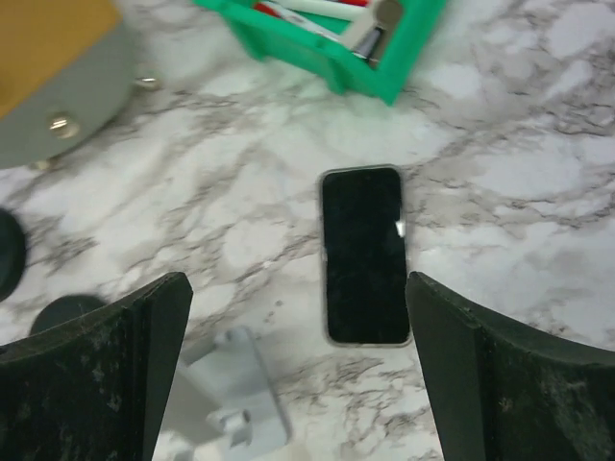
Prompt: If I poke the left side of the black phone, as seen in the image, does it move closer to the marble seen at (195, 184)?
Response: no

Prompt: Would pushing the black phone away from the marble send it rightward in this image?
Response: yes

